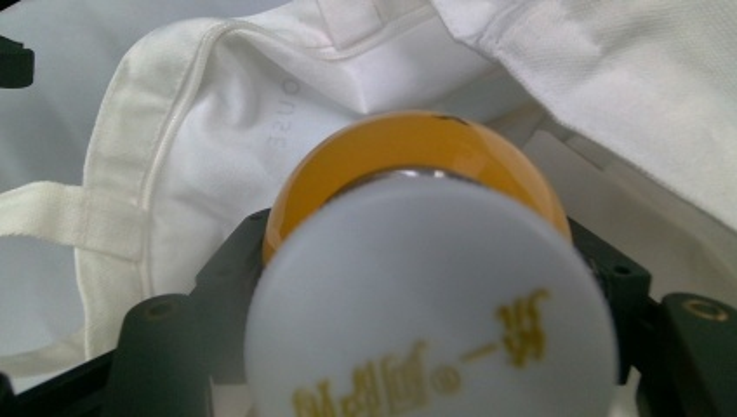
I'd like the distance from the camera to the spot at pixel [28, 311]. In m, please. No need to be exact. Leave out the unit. 0.25
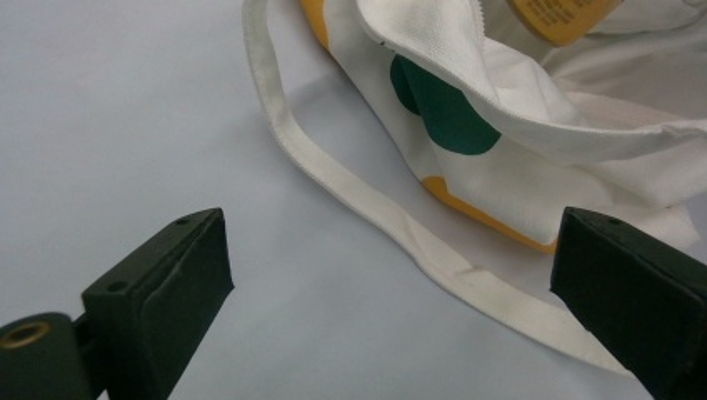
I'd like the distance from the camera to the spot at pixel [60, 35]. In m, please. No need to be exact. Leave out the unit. 0.21
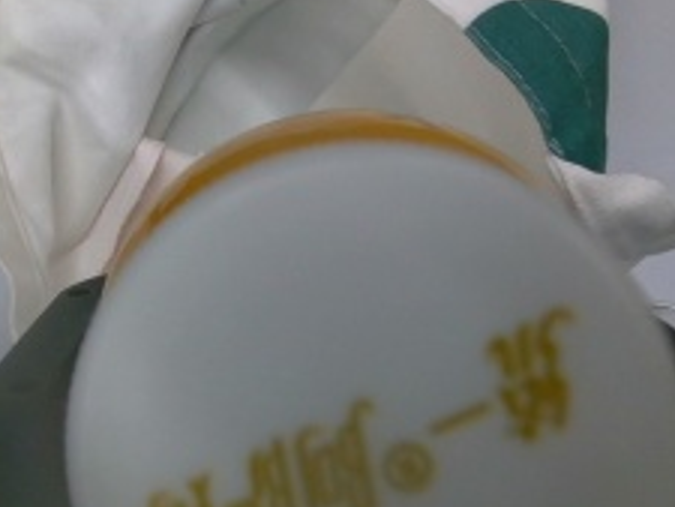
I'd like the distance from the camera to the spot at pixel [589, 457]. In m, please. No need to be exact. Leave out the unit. 0.07
